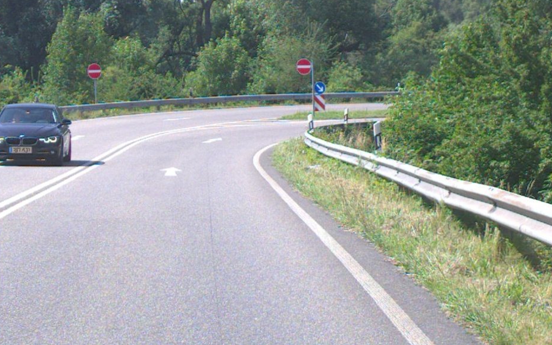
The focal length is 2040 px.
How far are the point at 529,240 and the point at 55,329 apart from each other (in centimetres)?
672

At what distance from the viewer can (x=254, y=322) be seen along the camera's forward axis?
13.9 meters

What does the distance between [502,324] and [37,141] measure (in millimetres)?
34641

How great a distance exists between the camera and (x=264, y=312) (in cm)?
1450

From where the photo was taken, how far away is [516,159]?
4349 centimetres

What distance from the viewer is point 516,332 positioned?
12.6 meters

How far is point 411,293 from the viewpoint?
16.0 m

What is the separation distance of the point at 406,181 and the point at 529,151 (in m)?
11.2

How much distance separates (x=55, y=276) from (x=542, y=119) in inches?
1061

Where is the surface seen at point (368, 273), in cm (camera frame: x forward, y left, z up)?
(1766, -80, -87)

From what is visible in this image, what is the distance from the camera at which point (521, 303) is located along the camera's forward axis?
1429 centimetres

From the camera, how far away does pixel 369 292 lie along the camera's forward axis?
1607 cm

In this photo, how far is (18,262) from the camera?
1843 cm

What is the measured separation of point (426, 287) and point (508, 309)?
8.85 feet

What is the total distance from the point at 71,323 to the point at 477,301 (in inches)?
109

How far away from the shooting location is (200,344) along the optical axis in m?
12.6

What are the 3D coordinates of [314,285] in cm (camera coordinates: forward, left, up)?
(1660, -31, -91)

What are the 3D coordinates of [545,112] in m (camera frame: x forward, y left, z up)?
(42.23, -5.55, 1.24)
